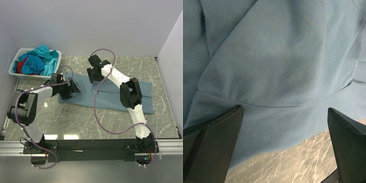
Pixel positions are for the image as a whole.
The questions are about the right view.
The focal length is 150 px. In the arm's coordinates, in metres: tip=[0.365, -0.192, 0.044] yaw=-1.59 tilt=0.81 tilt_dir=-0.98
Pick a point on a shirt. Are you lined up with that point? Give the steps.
Shirt: at (282, 64)
Where the gripper would land, going straight down: (268, 99)
Error right in the picture ~ 0.020 m
Error up in the picture ~ 0.036 m
Picture right, in the arm's axes = (cos(yaw), sin(yaw)) = (cos(-1.59), sin(-1.59)) = (-0.019, -1.000)
Picture up, in the arm's axes = (-sin(yaw), cos(yaw)) = (1.000, -0.019)
Move = error right * picture right + error up * picture up = 0.020 * (-0.019, -1.000) + 0.036 * (1.000, -0.019) = (0.036, -0.021) m
Target = tip + move = (0.365, -0.192) + (0.036, -0.021) = (0.401, -0.213) m
Distance to move = sqrt(0.036**2 + (-0.021)**2) = 0.042 m
Lined up (within 0.02 m)? 0.042 >= 0.02, so no
